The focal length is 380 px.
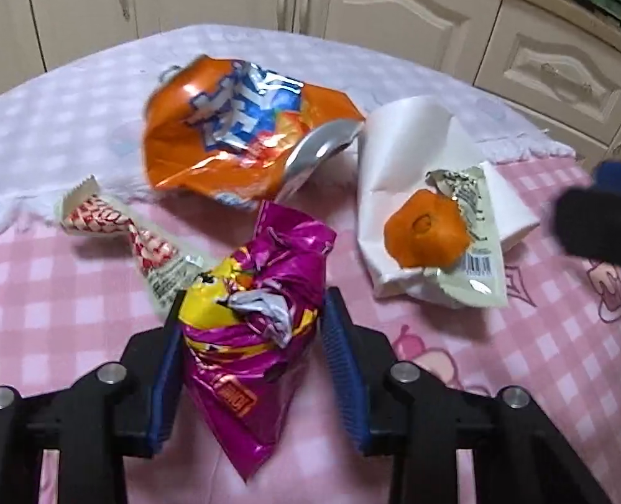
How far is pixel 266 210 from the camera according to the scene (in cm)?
12.2

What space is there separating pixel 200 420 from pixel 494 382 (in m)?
0.117

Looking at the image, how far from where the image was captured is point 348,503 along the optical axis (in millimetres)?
110

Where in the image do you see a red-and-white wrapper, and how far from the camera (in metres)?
[122, 228], 0.145 metres

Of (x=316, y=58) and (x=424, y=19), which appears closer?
(x=316, y=58)

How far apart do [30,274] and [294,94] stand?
159mm

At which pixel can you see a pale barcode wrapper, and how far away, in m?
(477, 266), 0.149 m

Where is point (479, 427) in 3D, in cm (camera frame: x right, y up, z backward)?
(3.8, -3.9, -7.3)

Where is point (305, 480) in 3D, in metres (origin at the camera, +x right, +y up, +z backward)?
(0.001, -0.078, -0.113)

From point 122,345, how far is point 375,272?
104 mm

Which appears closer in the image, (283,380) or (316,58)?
(283,380)

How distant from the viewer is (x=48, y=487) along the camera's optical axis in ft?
0.294

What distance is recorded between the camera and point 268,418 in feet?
0.339

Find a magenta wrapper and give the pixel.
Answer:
(252, 347)

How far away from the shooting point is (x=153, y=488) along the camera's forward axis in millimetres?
101

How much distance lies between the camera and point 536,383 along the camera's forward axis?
0.473ft

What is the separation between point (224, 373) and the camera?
3.69 inches

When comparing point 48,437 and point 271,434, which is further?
point 271,434

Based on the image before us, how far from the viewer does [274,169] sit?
14.4cm

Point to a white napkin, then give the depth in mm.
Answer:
[402,143], 169 mm

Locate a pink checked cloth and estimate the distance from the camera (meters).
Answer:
[3, 316], 0.121 meters

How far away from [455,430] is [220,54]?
0.297 m

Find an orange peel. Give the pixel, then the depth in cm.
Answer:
(426, 233), 14.4 cm
